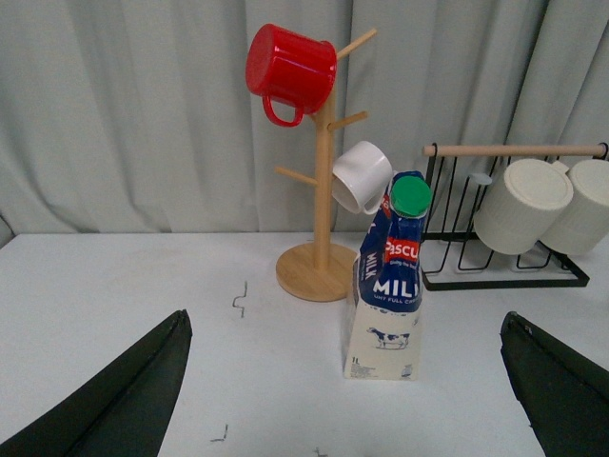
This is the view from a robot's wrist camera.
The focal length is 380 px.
### Current distance from fingertips to the cup near column 363, row 171?
14.7 in

